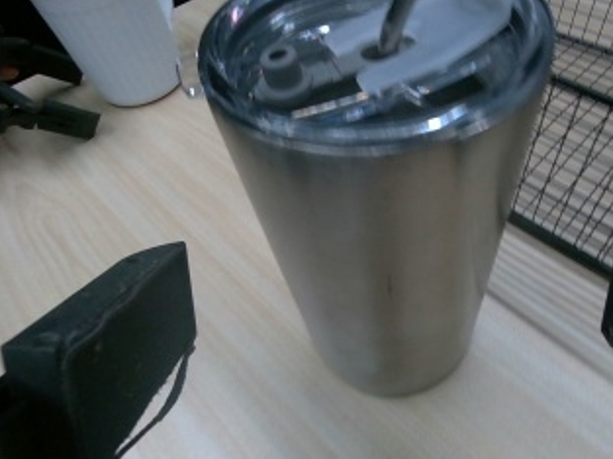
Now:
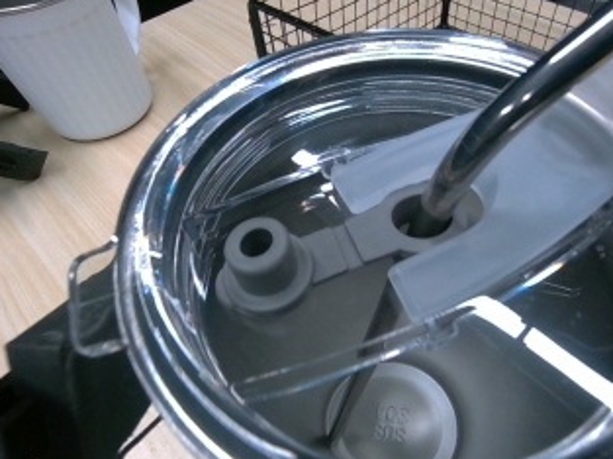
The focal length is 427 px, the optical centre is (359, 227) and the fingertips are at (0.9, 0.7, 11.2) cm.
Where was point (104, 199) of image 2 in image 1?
[149, 151]
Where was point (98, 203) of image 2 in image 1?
[145, 154]
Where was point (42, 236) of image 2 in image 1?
[100, 181]
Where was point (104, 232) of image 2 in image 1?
[151, 178]
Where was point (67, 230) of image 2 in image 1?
[120, 176]
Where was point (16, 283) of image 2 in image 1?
[82, 216]
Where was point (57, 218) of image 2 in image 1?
[112, 167]
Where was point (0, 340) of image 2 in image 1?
[75, 261]
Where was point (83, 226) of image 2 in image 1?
[133, 173]
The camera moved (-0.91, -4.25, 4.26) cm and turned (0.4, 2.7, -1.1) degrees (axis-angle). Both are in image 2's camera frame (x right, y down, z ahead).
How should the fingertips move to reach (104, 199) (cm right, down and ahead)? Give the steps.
Same point in image 1: (149, 151)
Lens distortion: small
With the camera's turn undone = (149, 151) rotated by (-0.4, -2.7, 1.1) degrees = (125, 148)
Parallax in y = 148 - 199 = -51 px
Pixels from centre = 148 - 227 = -79 px
Depth = (focal length * move down - pixels from centre * move ahead) / parallax = (427 * (-4.25) - (-79) * 4.26) / (-51) = (-1814.75 - (-336.54)) / (-51) = -1478.21 / (-51) = 29.0 cm
Right of the camera = (x - centre x) * depth / focal length = (104 - 359) * 29.0 / 427 = -17.3 cm
Down from the camera = (y - centre y) * depth / focal length = (199 - 227) * 29.0 / 427 = -1.9 cm
From the fingertips = (right, down, depth) - fingertips = (-17.3, -1.9, 29.0) - (0.9, 0.7, 11.2) = (-18.2, -2.6, 17.8) cm
Between the fingers? no
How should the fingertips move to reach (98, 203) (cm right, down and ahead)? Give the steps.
Same point in image 1: (145, 154)
Lens distortion: small
With the camera's turn undone = (145, 154) rotated by (-0.4, -2.7, 1.1) degrees = (121, 151)
Parallax in y = 151 - 203 = -52 px
Pixels from centre = 151 - 227 = -76 px
Depth = (focal length * move down - pixels from centre * move ahead) / parallax = (427 * (-4.25) - (-76) * 4.26) / (-52) = (-1814.75 - (-323.76)) / (-52) = -1490.99 / (-52) = 28.7 cm
Right of the camera: about -17.7 cm
Down from the camera: about -1.6 cm
From the fingertips = (right, down, depth) - fingertips = (-17.7, -1.6, 28.7) - (0.9, 0.7, 11.2) = (-18.6, -2.3, 17.5) cm
Between the fingers? no
